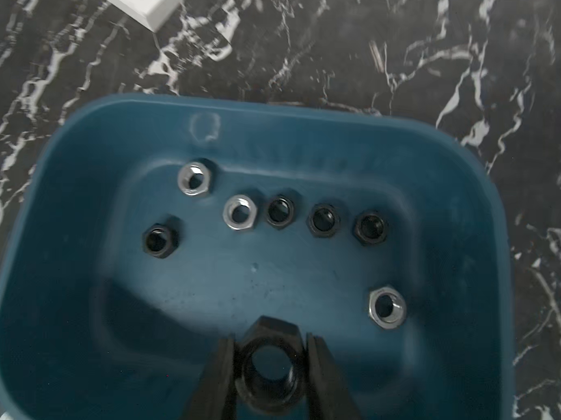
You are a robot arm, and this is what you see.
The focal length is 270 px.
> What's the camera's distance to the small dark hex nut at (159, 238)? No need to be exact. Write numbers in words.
Twenty centimetres.
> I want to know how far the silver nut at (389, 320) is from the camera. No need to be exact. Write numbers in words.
Seventeen centimetres.
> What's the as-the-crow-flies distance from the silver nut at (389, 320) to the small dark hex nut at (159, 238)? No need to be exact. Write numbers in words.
Sixteen centimetres.
